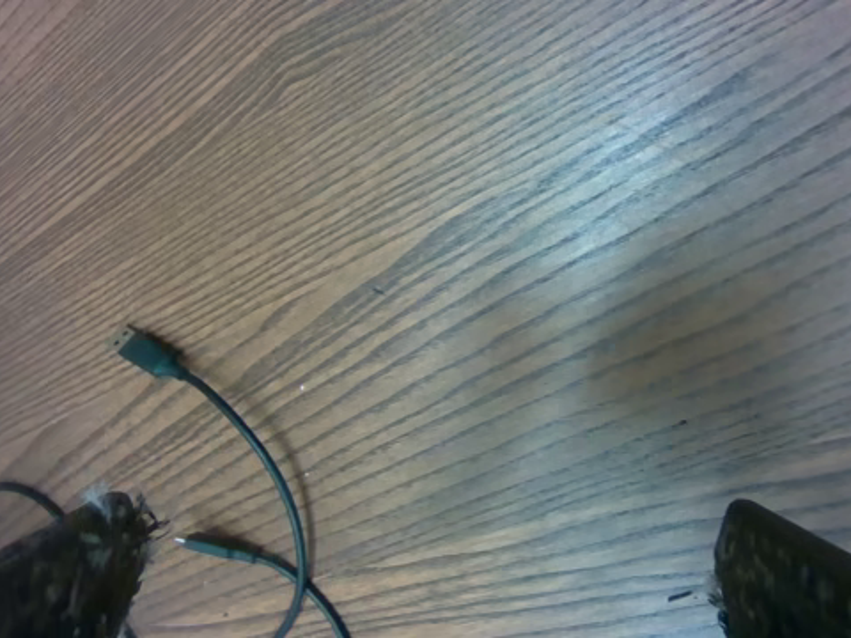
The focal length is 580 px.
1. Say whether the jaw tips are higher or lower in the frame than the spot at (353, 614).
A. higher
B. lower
A
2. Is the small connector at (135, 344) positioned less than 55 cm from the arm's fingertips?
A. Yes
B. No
A
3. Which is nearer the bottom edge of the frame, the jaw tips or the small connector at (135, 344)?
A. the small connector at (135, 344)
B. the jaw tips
B
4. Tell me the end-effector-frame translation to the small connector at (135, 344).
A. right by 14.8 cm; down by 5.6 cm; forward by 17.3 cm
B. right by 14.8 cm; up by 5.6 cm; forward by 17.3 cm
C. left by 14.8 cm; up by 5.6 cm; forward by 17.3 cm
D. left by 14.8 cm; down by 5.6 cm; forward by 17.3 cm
D
